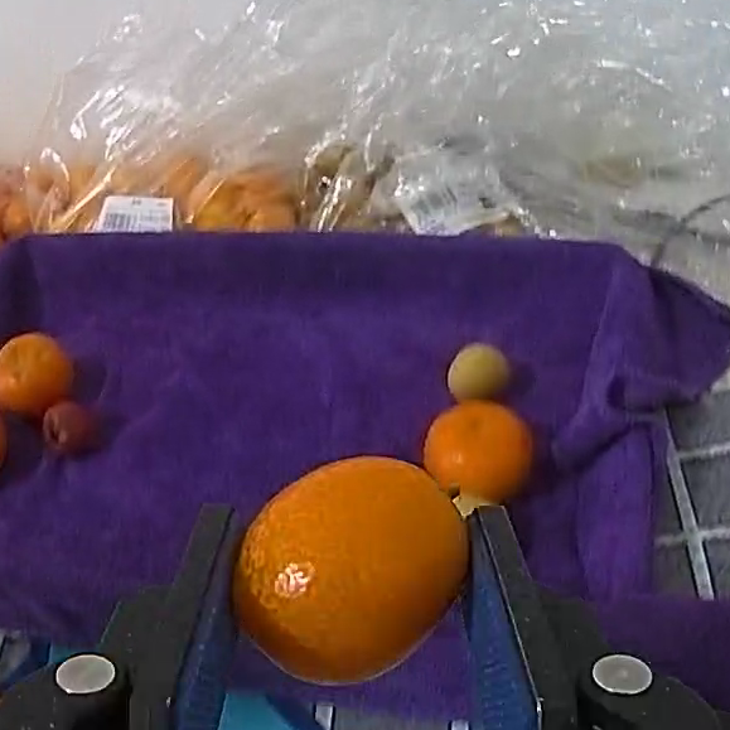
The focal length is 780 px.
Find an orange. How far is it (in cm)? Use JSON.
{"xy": [354, 561], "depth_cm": 10.2}
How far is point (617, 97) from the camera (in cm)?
39.5
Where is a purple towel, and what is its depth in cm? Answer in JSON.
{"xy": [236, 362], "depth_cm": 35.9}
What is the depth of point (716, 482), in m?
0.27
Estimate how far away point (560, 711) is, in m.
0.07
